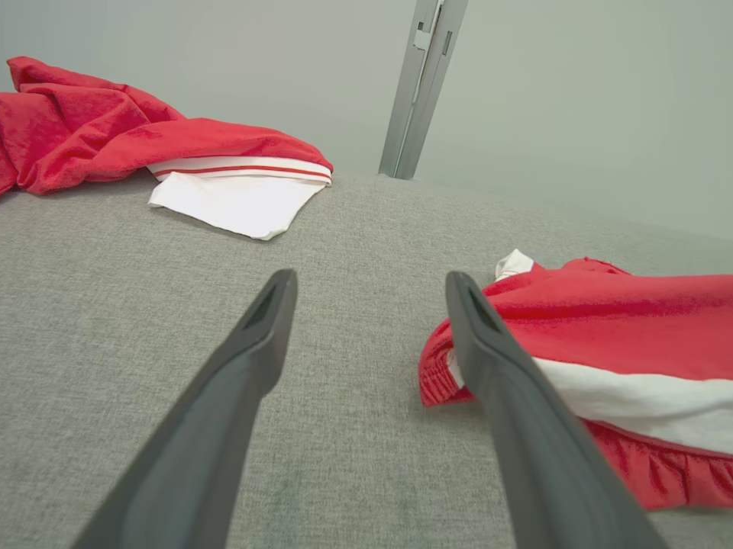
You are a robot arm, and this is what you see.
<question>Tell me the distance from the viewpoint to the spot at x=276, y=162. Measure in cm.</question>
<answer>roughly 33.8cm</answer>
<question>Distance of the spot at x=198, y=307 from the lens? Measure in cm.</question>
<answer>roughly 21.0cm</answer>
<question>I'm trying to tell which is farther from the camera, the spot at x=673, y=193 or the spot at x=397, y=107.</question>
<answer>the spot at x=673, y=193</answer>
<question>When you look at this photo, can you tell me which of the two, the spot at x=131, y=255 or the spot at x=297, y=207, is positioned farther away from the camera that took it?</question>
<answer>the spot at x=297, y=207</answer>
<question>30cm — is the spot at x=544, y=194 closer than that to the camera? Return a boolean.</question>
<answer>false</answer>
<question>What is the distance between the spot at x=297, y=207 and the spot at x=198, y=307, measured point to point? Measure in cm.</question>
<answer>roughly 12.7cm</answer>
